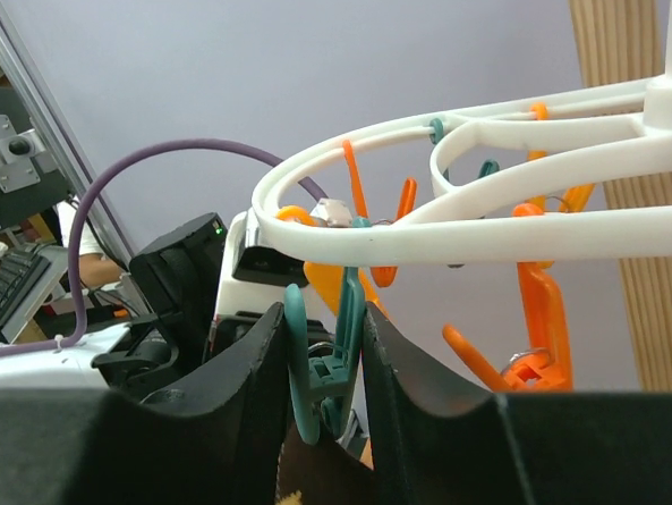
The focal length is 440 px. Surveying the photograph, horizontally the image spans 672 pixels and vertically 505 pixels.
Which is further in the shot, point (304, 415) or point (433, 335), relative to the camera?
point (433, 335)

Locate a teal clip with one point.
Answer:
[324,363]

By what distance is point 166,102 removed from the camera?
0.569 metres

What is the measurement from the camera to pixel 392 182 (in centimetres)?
52.6

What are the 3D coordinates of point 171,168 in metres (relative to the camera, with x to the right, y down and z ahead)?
(-0.233, -0.119, 0.616)

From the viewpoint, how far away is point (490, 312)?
1.870 ft

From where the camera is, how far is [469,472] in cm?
4.4

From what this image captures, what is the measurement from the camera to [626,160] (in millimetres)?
121

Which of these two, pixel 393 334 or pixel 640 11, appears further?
pixel 640 11

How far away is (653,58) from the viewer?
289mm

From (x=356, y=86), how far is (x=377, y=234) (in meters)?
0.409

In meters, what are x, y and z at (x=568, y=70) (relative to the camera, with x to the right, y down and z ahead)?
(0.220, -0.172, 0.415)

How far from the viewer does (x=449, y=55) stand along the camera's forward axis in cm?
43.7

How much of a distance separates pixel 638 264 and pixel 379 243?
34.7cm

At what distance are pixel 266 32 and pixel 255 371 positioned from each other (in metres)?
0.481

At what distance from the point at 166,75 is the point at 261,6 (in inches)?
6.35

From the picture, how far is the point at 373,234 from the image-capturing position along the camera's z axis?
0.113 m

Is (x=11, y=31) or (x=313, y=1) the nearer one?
(x=313, y=1)
